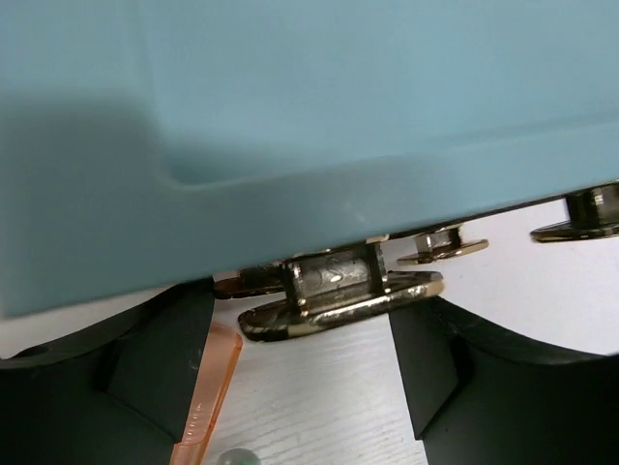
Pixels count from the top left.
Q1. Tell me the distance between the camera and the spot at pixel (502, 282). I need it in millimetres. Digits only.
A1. 222

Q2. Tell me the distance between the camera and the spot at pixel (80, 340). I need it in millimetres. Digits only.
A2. 82

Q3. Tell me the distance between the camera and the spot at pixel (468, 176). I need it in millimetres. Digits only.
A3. 42

